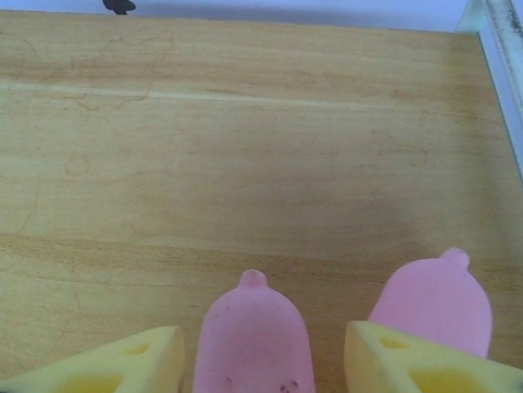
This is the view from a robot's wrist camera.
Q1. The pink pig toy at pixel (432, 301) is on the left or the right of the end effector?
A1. right

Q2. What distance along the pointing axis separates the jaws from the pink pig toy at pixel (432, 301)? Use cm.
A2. 1.6 cm

